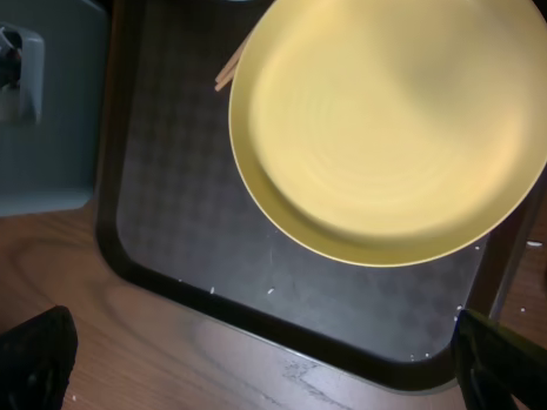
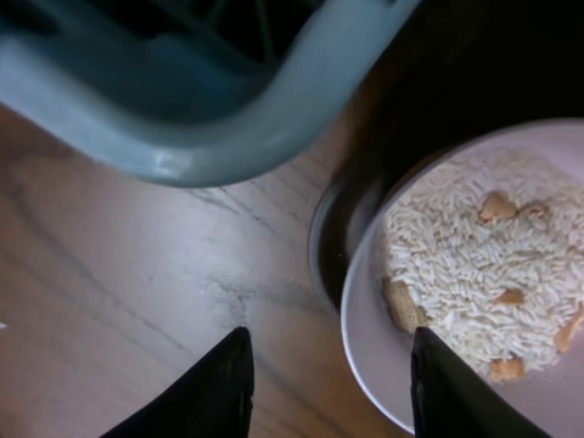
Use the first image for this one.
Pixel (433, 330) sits 252 millimetres from the camera.
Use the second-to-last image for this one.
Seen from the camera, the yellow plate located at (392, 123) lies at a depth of 242 millimetres.
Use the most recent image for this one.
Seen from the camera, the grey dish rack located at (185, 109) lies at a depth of 63 millimetres.
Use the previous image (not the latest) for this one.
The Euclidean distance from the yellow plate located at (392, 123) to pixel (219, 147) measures 122 millimetres.
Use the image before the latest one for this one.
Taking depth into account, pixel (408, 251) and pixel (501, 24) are 141 millimetres apart.
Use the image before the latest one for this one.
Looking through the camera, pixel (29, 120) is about 263 millimetres away.
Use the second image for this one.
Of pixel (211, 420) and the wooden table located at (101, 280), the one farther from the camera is the wooden table located at (101, 280).
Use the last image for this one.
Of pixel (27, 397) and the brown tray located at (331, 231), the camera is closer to the brown tray located at (331, 231).
